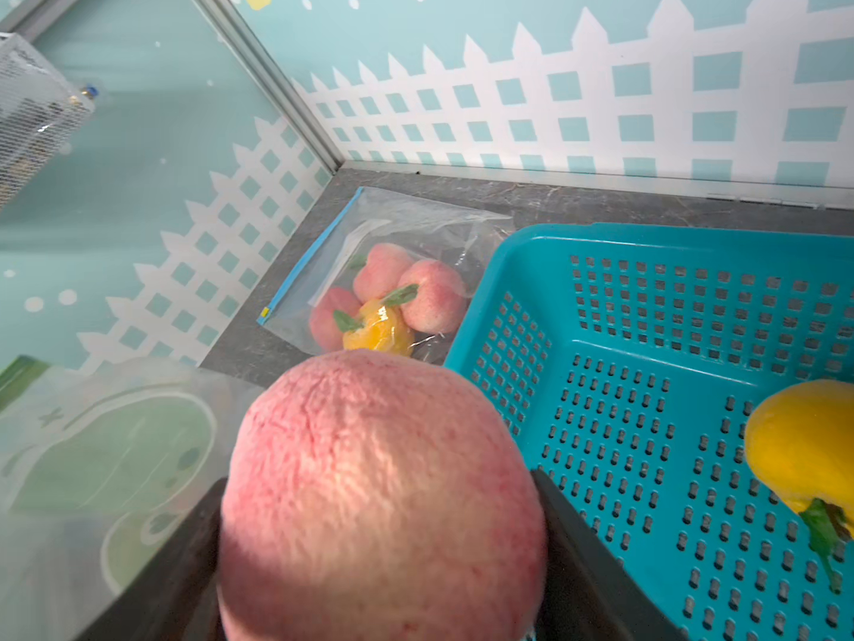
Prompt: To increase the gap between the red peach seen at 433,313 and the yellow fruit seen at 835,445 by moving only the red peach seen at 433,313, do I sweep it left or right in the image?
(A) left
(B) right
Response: A

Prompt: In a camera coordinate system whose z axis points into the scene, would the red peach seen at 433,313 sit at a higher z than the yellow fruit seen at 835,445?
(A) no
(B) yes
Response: B

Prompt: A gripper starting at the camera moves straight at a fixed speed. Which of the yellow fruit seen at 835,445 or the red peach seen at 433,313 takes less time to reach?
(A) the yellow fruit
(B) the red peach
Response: A

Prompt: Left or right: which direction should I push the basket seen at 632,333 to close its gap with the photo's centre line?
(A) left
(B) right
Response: A

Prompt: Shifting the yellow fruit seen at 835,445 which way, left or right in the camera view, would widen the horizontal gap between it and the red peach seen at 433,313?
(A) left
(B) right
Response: B

